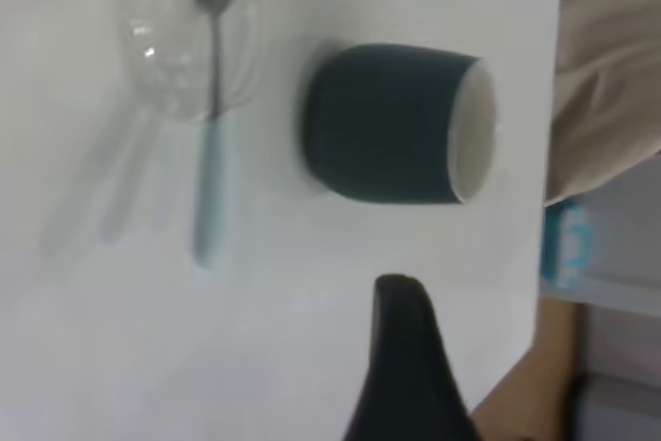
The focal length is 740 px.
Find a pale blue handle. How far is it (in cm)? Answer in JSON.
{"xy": [207, 229], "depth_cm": 35.9}
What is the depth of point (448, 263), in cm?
64.5
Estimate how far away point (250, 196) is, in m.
0.385
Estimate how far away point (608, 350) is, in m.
3.620
